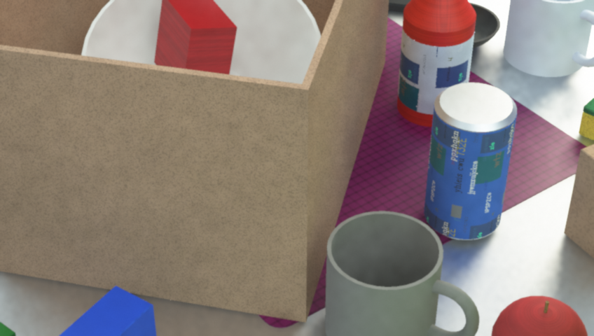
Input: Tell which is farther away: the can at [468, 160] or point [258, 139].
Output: The can at [468, 160].
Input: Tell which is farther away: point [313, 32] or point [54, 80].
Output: Point [313, 32].
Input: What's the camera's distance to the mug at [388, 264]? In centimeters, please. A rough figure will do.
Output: 88cm.
